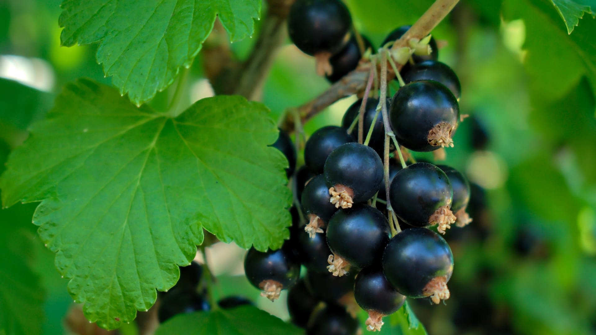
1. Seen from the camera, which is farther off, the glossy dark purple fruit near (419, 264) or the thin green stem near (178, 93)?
the thin green stem
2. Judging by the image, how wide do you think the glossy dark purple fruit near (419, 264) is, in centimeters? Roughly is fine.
around 1 cm
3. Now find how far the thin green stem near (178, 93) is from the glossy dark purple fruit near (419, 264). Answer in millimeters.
around 71 mm
